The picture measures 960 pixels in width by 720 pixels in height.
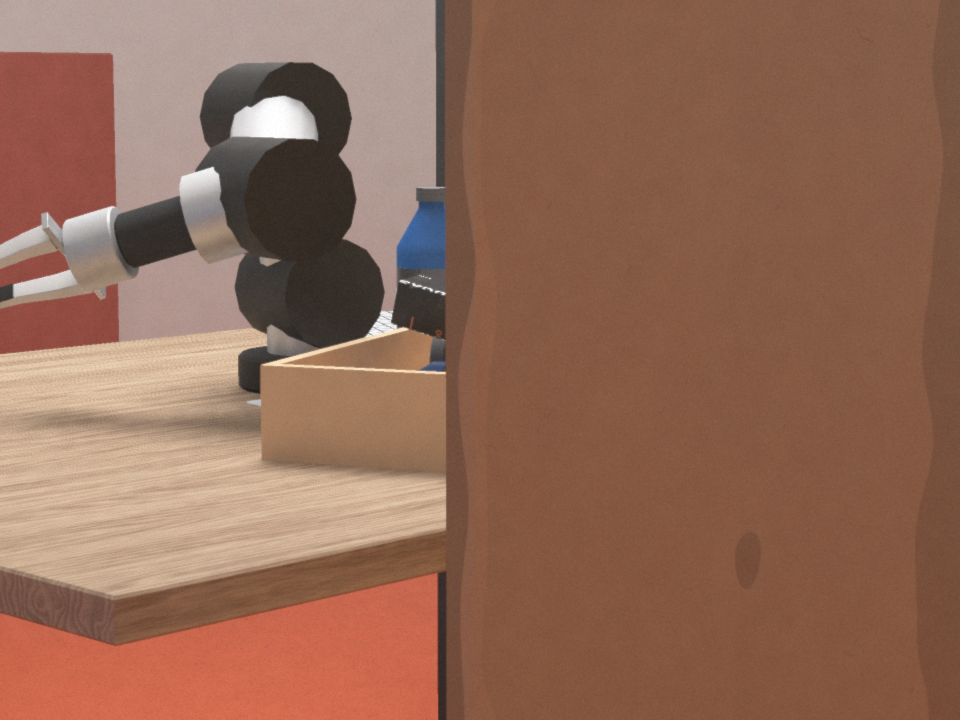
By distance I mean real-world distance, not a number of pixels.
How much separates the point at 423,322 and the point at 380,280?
0.30 meters

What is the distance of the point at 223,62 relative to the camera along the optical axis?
537.7 centimetres

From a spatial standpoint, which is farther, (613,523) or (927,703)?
(927,703)

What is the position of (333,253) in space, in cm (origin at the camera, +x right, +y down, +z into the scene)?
(-13.8, -10.1, 206.0)

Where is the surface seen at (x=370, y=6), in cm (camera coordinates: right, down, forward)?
(-28.4, -91.6, 565.8)

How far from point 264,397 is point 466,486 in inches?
27.14

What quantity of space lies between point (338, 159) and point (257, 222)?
9.2 centimetres

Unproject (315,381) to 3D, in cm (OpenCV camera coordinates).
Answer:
(-12.7, 1.7, 168.5)

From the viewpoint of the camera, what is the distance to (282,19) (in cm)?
548.0

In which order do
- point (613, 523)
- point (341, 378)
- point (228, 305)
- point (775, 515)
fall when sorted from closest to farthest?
point (613, 523) < point (775, 515) < point (341, 378) < point (228, 305)

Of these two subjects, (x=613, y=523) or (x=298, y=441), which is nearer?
(x=613, y=523)

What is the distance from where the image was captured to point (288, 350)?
2.09 m

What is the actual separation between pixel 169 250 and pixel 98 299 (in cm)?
259.6

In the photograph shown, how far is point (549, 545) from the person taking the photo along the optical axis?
107.1 cm

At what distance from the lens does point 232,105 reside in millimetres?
2038

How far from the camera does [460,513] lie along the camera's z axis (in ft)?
3.40

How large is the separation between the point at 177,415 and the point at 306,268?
201 mm

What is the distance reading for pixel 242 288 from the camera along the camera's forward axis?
2.12 m

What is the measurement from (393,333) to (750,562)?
770 mm

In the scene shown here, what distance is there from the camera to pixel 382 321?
8.413 ft

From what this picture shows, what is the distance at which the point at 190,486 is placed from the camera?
5.244ft

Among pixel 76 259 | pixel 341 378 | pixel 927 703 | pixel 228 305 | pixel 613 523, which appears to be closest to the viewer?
pixel 613 523

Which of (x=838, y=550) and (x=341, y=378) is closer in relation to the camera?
(x=838, y=550)
